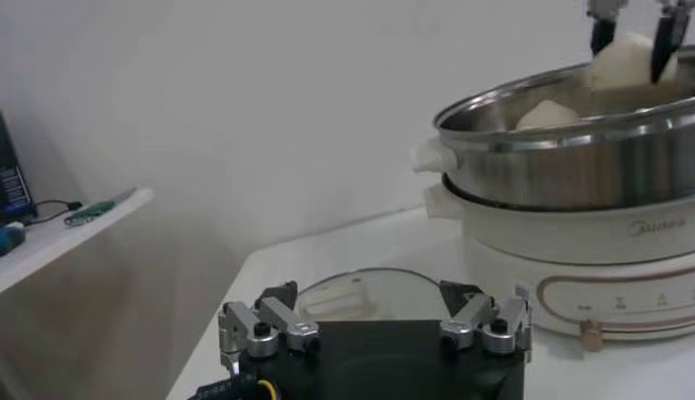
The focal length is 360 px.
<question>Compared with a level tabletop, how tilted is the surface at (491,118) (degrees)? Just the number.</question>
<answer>81</answer>
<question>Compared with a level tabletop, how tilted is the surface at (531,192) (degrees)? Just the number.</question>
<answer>89</answer>
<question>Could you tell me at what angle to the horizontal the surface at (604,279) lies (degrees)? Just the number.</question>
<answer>81</answer>
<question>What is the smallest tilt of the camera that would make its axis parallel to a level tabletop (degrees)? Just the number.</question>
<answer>20</answer>
